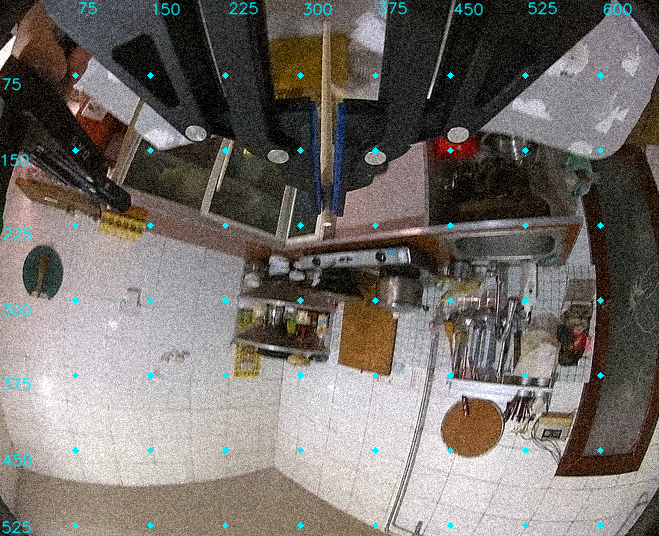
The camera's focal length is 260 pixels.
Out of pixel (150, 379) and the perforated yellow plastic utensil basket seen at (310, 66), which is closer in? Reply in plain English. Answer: Checking pixel (150, 379) against the perforated yellow plastic utensil basket seen at (310, 66), the one with less depth is the perforated yellow plastic utensil basket seen at (310, 66).
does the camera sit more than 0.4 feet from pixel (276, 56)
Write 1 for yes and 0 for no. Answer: 1
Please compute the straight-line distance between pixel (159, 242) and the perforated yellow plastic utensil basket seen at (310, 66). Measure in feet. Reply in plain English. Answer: The distance from pixel (159, 242) to the perforated yellow plastic utensil basket seen at (310, 66) is 5.7 feet.
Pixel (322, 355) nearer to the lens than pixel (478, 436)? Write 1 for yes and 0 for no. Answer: 0
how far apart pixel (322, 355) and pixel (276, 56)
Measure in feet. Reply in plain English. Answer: Measured point to point, pixel (322, 355) and pixel (276, 56) are 6.2 feet apart.
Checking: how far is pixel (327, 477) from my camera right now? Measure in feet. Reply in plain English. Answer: Pixel (327, 477) lies at roughly 5.4 feet from the camera.
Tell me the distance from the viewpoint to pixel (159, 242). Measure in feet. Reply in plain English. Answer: The photo places pixel (159, 242) at a depth of 5.0 feet.
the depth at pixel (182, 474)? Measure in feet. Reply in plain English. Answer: The depth of pixel (182, 474) is 4.6 feet.
